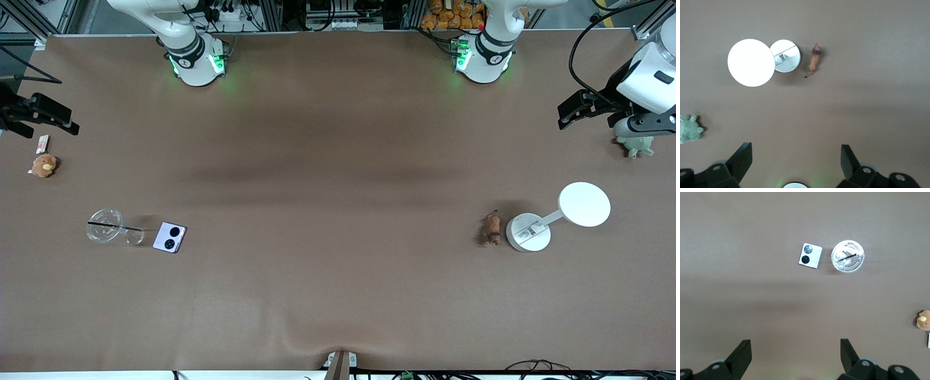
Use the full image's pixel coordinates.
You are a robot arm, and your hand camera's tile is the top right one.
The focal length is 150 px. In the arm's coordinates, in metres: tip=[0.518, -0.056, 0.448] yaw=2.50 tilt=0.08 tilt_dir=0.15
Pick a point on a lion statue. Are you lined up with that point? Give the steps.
Lion statue: pixel (815, 61)
Going straight down, the gripper lands at: (809, 94)
Error right in the image: about 0.023 m
Error up in the image: about 0.127 m
Image right, in the arm's axes = (cos(yaw), sin(yaw)) = (cos(2.50), sin(2.50)) = (-0.801, 0.598)
Image up, in the arm's axes = (-sin(yaw), cos(yaw)) = (-0.598, -0.801)
Move = error right * image right + error up * image up = 0.023 * (-0.801, 0.598) + 0.127 * (-0.598, -0.801) = (-0.094, -0.088) m
Target = tip + move = (0.518, -0.056) + (-0.094, -0.088) = (0.424, -0.144) m
Distance to move = sqrt((-0.094)^2 + (-0.088)^2) = 0.129 m
Lined up (within 0.02 m)? 0.129 >= 0.02, so no
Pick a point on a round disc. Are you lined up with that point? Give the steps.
Round disc: pixel (750, 62)
Going straight down, the gripper lands at: (809, 94)
Error right in the image: about -0.139 m
Error up in the image: about 0.116 m
Image right, in the arm's axes = (cos(yaw), sin(yaw)) = (cos(2.50), sin(2.50)) = (-0.801, 0.598)
Image up, in the arm's axes = (-sin(yaw), cos(yaw)) = (-0.598, -0.801)
Move = error right * image right + error up * image up = -0.139 * (-0.801, 0.598) + 0.116 * (-0.598, -0.801) = (0.042, -0.176) m
Target = tip + move = (0.518, -0.056) + (0.042, -0.176) = (0.560, -0.232) m
Distance to move = sqrt(0.042^2 + (-0.176)^2) = 0.181 m
Lined up (within 0.02 m)? 0.181 >= 0.02, so no
